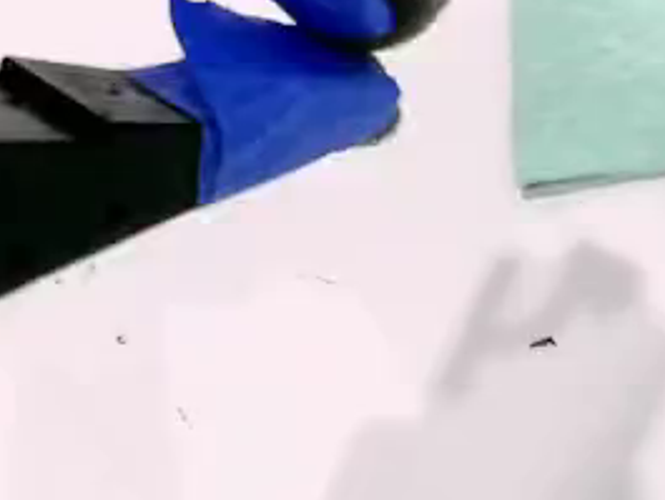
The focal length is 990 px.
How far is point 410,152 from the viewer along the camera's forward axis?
18.5 cm

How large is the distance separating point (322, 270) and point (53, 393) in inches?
3.43

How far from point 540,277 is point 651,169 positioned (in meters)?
0.026

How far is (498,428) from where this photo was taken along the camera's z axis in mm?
167

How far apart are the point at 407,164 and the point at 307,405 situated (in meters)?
0.051

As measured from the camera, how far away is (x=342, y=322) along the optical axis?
192 mm

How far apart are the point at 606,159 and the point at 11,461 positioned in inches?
6.67

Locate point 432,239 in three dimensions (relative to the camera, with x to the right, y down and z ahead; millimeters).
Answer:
(18, -2, 180)

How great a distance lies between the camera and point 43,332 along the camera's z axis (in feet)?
0.826

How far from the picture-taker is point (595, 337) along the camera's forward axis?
0.513ft

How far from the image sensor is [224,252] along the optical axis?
0.216 metres

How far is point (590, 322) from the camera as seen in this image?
6.19 inches

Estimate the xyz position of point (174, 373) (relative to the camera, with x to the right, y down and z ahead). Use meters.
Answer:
(-0.034, 0.026, 0.222)

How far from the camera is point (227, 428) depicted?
210 mm

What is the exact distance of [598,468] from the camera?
154mm

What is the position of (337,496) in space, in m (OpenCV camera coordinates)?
(0.001, 0.045, 0.189)
